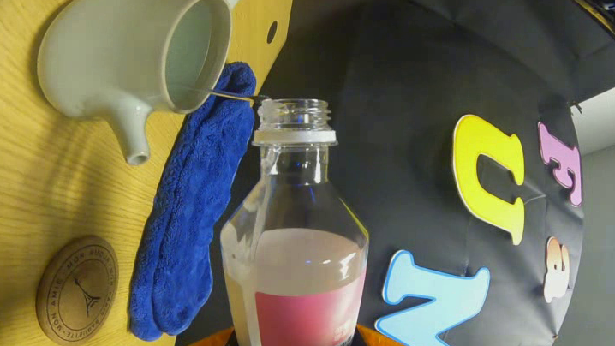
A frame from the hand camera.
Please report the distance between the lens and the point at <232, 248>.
84 mm

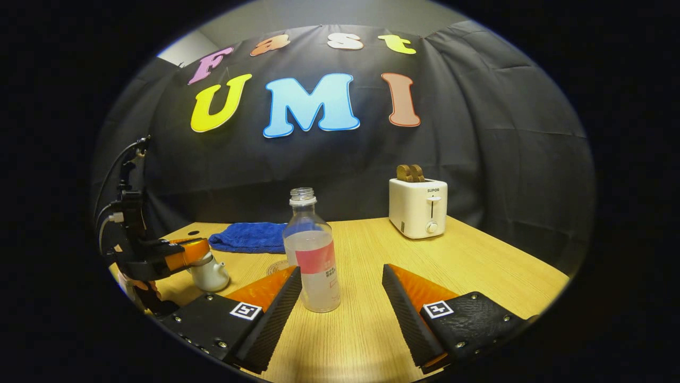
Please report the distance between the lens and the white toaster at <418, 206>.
377 mm

